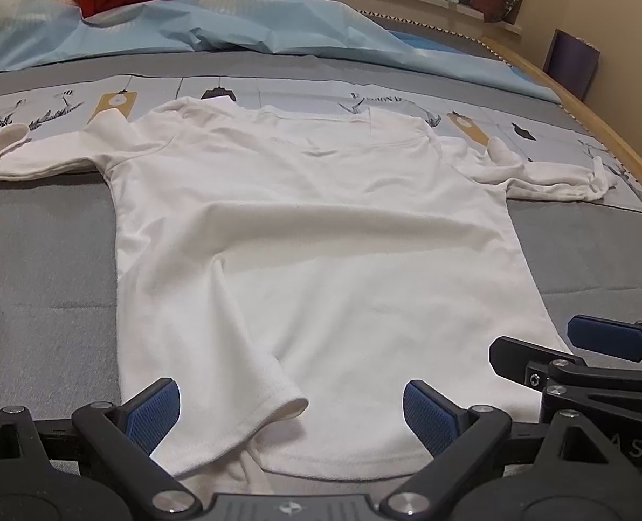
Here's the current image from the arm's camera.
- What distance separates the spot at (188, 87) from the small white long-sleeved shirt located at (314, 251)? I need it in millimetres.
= 505
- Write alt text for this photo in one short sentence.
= A white long-sleeved top lies spread out on a grey surface in front of black gripper fingers with blue pads.
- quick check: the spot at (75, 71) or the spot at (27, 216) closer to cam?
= spot at (27, 216)
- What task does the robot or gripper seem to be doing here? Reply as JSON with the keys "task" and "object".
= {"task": "flattening or folding a garment", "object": "white shirt"}
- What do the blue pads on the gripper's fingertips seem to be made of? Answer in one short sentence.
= They look like ridged rubber or a similar soft plastic.
